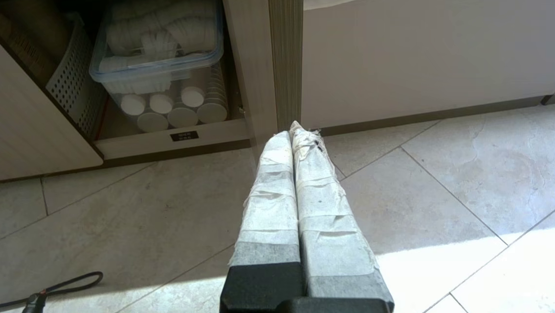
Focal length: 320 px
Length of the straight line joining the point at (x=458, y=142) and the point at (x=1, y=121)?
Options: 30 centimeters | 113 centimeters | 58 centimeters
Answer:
113 centimeters
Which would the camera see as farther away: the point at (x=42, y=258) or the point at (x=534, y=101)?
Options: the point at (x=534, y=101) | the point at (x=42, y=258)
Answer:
the point at (x=534, y=101)
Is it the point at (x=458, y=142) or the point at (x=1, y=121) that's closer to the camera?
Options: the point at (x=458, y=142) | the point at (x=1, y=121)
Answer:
the point at (x=1, y=121)
